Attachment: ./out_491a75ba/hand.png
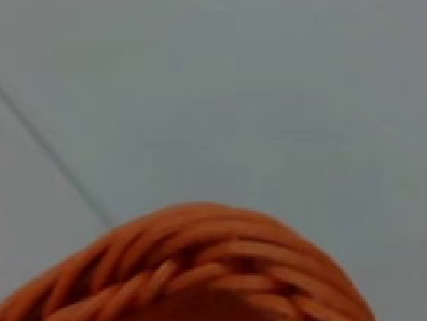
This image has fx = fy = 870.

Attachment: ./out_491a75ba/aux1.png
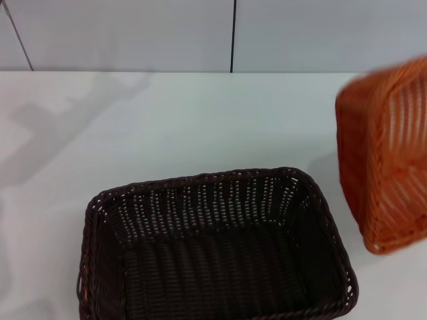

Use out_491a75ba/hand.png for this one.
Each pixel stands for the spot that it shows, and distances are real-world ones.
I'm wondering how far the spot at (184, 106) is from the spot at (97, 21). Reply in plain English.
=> It's about 7.1 cm.
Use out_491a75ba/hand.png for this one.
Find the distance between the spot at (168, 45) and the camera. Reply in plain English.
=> 50.5 cm.
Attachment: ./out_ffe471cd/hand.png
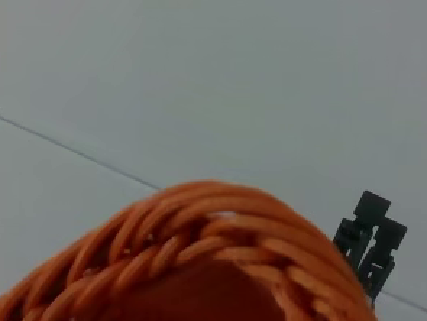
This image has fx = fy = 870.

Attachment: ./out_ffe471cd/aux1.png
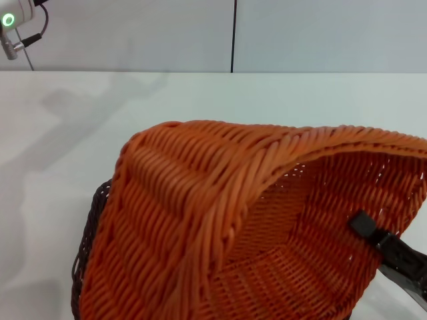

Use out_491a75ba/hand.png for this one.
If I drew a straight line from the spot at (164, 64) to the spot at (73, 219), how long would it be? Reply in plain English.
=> Roughly 14.8 cm in a straight line.
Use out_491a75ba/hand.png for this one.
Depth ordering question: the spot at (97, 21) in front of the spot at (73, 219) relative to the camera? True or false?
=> True.
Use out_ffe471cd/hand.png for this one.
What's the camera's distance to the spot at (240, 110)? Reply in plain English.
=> The spot at (240, 110) sits about 74.7 cm away.
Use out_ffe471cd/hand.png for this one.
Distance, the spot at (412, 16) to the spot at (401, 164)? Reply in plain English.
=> Looks like 13.4 cm.
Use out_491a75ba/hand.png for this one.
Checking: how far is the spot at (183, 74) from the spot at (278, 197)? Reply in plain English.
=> That's roughly 9.5 cm.
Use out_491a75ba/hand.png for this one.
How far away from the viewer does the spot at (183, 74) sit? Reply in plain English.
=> The depth is 51.2 cm.
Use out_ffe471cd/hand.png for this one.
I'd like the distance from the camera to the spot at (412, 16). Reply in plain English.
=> Maybe 61.5 cm.
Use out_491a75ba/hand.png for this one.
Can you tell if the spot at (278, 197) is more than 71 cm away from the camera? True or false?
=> False.
